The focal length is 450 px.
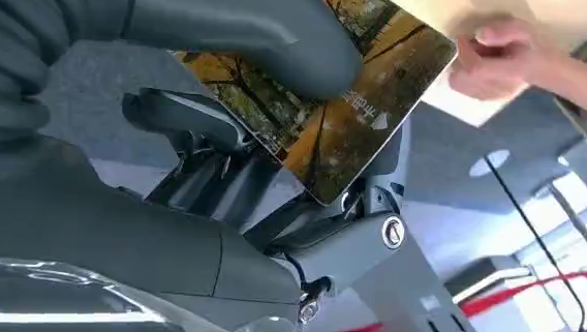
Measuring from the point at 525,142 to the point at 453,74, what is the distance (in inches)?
101.12

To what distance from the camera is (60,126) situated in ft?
4.66

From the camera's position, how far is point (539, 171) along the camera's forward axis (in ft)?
10.42

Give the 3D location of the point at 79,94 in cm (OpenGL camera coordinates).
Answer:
(-59.5, 20.3, -132.6)

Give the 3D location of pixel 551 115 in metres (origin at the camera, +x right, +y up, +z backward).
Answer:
(1.546, 0.301, -2.496)

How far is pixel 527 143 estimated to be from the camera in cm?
268.8

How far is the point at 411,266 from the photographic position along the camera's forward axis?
1.11 meters

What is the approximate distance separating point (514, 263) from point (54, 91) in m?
4.89

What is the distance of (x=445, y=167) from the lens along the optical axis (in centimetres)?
255.3

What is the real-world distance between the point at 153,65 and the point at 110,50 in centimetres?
11.8

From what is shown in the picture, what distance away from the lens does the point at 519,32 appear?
411 mm

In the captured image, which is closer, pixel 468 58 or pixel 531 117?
pixel 468 58

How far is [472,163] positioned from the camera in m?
2.67

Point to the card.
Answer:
(346, 113)

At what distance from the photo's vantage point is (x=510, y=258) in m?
4.91

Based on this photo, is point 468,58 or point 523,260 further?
point 523,260

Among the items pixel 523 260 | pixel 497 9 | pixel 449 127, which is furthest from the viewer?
pixel 523 260

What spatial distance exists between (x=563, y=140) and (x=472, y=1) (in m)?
2.96
